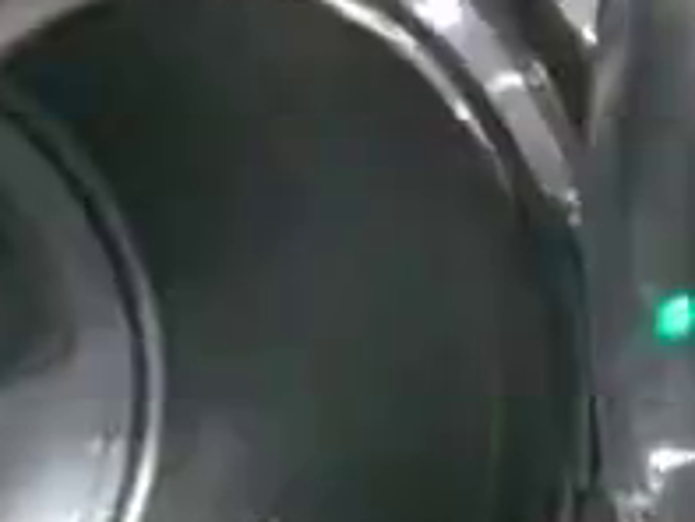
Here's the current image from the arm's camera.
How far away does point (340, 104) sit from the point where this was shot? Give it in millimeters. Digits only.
581
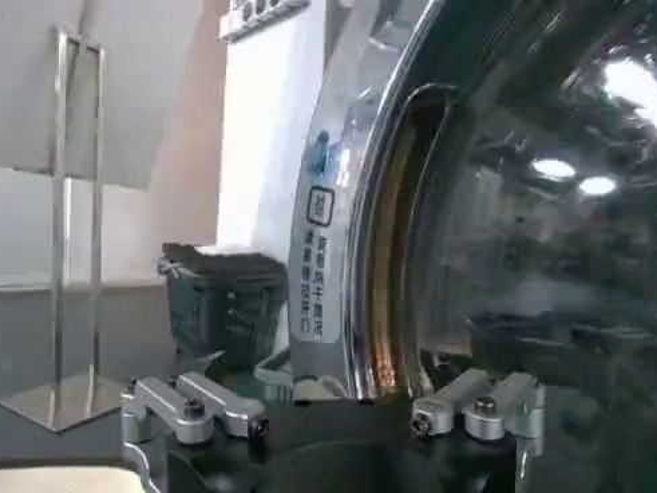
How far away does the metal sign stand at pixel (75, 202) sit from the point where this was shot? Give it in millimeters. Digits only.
2682
